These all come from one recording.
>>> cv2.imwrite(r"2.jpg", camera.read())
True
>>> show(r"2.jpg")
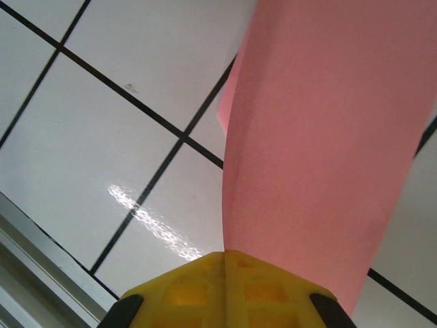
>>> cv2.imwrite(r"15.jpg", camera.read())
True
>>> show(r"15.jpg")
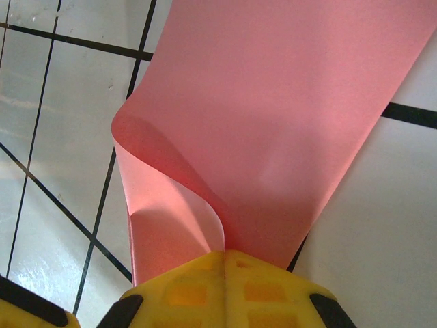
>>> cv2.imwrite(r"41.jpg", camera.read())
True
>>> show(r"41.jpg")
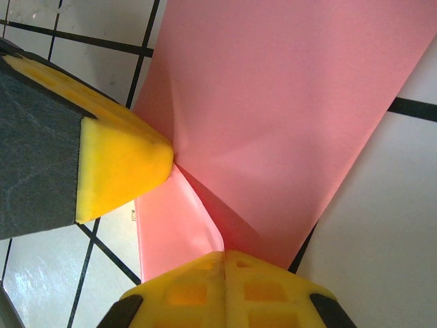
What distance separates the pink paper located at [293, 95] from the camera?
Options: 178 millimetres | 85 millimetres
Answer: 85 millimetres
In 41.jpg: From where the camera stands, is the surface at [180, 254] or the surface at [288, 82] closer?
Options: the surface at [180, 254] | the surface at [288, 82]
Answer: the surface at [288, 82]
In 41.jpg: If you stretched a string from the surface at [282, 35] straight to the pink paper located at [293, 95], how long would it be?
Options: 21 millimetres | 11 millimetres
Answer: 21 millimetres
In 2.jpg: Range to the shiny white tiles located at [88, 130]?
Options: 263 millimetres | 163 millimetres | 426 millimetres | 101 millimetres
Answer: 163 millimetres
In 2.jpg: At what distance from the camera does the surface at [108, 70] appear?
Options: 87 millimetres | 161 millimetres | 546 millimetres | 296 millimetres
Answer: 161 millimetres
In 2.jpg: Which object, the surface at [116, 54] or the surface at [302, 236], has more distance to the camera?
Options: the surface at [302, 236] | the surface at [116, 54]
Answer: the surface at [116, 54]
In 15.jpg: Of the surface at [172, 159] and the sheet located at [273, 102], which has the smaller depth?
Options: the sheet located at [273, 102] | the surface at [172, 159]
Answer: the sheet located at [273, 102]
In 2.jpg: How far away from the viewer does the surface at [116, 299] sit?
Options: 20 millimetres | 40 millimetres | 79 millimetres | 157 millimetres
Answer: 157 millimetres
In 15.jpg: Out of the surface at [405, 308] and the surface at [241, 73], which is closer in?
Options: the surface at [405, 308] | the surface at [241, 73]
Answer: the surface at [405, 308]
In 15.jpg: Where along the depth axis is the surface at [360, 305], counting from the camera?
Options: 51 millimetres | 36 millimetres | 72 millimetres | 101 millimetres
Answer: 72 millimetres
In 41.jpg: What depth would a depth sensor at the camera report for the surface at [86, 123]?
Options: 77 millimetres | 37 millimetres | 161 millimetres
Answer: 77 millimetres
